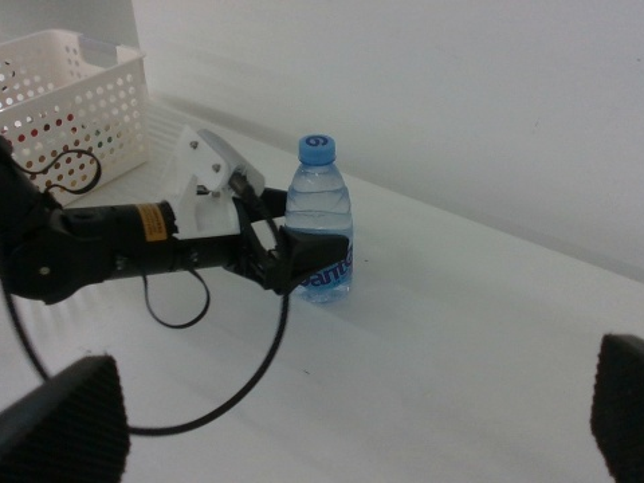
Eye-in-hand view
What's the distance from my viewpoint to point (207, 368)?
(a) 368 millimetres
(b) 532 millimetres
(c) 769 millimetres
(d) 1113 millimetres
(b)
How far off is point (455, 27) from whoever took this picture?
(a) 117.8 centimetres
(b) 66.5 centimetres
(b)
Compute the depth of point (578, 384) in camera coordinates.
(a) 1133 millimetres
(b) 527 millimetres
(b)
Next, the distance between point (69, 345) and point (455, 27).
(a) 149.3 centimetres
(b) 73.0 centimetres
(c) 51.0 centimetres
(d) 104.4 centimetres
(c)
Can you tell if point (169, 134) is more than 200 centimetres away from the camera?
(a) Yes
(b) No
(b)
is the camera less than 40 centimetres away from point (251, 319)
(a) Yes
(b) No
(b)
